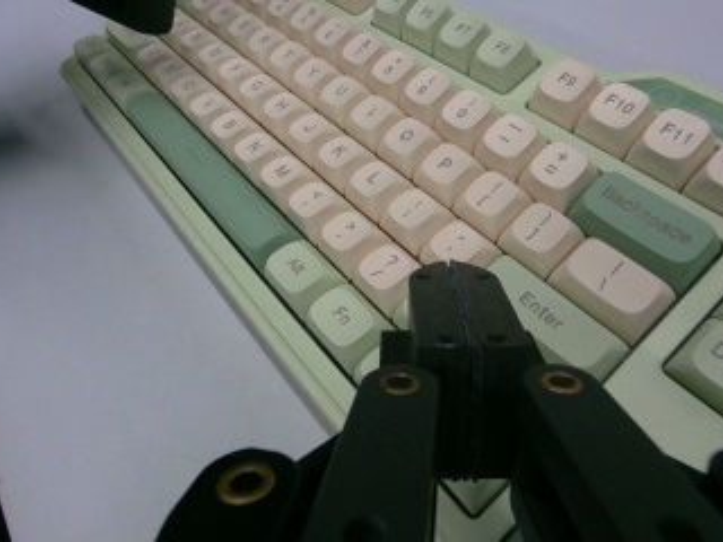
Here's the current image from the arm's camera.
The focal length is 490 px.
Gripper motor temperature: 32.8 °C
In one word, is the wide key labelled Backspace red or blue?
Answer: Green
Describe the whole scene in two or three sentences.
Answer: A keyboard with a pale green case sits at an angle on a plain, light greyish surface. Its keys are a mix of cream and shades of green, with dark lettering. A black gripper with brass-coloured rings at its joints reaches in from the bottom, its jaws closed together over the keyboard.
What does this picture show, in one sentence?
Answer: A black robotic gripper is held over a green and cream keyboard resting on a pale surface.
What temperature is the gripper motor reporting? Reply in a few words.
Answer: It reads 32.8 °C.
Work out which of the point at (340, 73) and the point at (692, 416) is closer to the camera.
Answer: the point at (692, 416)
What's the camera's distance to the point at (410, 147)? A rough figure will do. Write numbers in words.
Answer: sixteen centimetres
